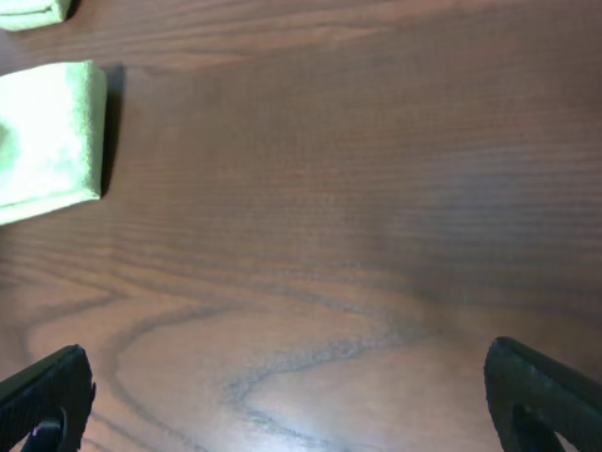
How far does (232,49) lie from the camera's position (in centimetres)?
30.1

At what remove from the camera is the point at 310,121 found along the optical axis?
25.3 cm

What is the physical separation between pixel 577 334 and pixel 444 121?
0.12m

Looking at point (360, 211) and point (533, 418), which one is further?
point (360, 211)

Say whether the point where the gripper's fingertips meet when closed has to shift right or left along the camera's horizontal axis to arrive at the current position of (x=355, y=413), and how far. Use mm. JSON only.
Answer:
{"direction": "right", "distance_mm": 31}

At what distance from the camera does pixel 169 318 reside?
0.24 m

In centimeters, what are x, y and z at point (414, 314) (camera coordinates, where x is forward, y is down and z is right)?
(19.5, 4.2, 5.3)

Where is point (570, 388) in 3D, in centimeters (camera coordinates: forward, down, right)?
(7.1, 2.8, 4.6)

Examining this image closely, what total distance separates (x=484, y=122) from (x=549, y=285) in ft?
0.28

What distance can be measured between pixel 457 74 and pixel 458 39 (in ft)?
0.08

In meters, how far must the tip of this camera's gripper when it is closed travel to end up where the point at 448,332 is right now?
0.12

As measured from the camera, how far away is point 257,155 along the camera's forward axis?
0.854ft

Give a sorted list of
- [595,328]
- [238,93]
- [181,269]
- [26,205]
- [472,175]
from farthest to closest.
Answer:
1. [26,205]
2. [238,93]
3. [181,269]
4. [472,175]
5. [595,328]

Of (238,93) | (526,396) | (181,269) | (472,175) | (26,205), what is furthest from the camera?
(26,205)

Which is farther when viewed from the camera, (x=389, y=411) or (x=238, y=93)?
(x=238, y=93)

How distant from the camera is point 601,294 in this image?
0.17 m

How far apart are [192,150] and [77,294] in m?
0.13

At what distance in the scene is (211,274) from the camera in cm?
24.5

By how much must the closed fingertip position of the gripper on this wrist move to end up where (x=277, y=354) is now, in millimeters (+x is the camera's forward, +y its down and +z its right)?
(119, 33, -7)

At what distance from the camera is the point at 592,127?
19.3cm

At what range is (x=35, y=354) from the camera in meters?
0.28

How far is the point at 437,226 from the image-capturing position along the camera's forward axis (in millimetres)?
204

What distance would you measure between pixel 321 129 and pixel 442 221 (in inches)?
3.59

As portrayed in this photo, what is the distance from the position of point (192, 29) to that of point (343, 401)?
299 millimetres

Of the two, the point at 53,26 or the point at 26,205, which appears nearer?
the point at 26,205

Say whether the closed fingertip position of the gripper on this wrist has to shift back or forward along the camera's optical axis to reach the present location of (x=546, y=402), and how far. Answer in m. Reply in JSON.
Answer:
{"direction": "back", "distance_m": 0.019}

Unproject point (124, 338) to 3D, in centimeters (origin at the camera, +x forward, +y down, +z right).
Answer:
(25.4, 7.2, -11.3)
